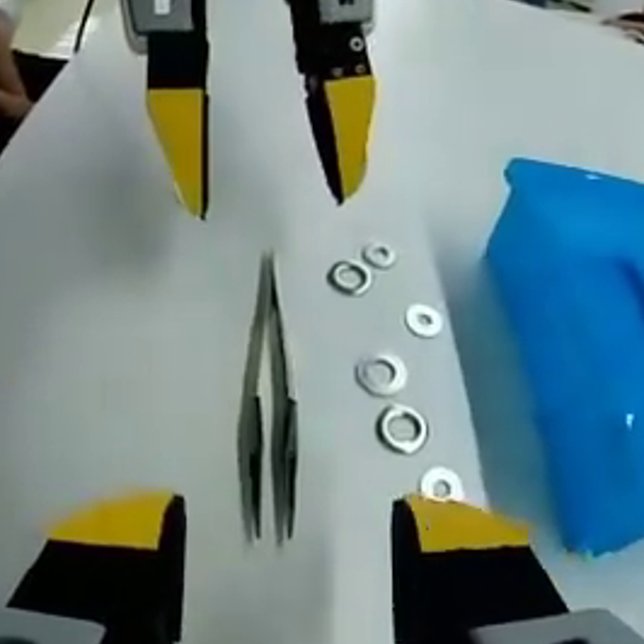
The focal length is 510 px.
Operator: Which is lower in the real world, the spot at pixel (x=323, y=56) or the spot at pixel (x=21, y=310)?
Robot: spot at pixel (x=21, y=310)
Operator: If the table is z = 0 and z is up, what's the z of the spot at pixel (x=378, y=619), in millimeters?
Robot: 0
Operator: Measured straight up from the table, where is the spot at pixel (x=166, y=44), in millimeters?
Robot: 90
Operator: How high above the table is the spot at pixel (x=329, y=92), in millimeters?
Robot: 77
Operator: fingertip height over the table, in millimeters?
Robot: 29
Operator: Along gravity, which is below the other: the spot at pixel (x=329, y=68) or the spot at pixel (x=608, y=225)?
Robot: spot at pixel (x=608, y=225)
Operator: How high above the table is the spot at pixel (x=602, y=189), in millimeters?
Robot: 47
